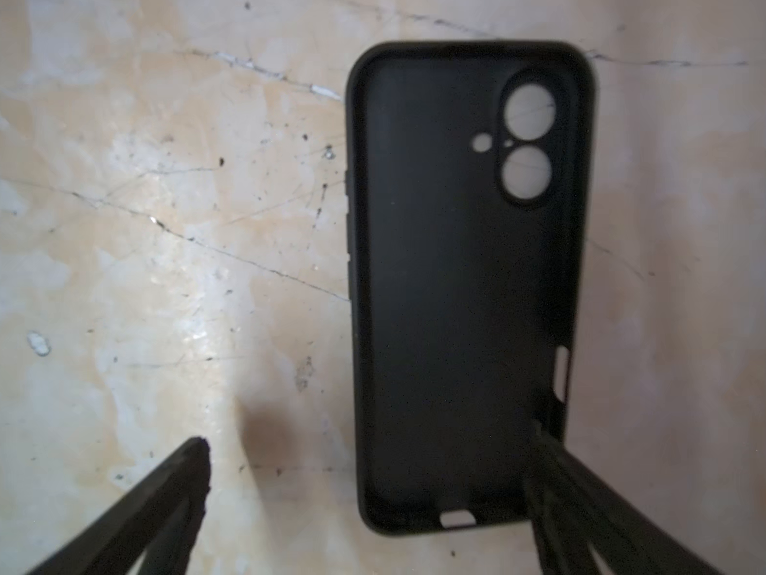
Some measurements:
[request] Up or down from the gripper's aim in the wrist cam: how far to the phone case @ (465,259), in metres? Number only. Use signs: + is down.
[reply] -0.043
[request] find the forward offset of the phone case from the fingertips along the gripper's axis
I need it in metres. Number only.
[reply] 0.039
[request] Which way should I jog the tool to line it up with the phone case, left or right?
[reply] right
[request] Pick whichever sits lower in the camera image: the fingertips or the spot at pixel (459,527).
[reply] the spot at pixel (459,527)
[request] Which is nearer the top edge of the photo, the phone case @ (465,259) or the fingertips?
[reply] the phone case @ (465,259)
